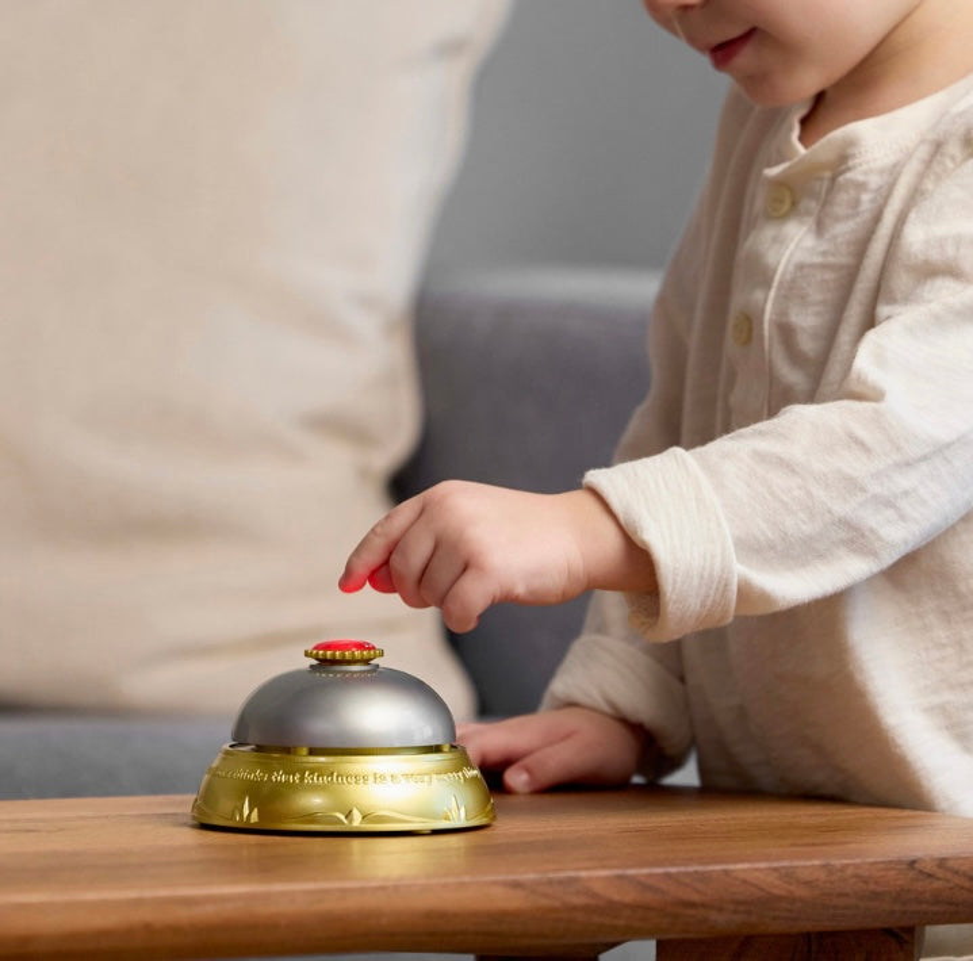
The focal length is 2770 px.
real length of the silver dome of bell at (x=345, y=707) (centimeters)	7
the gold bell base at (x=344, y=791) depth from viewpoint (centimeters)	88
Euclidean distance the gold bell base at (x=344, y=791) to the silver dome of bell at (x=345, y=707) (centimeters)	3
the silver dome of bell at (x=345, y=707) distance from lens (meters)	0.90
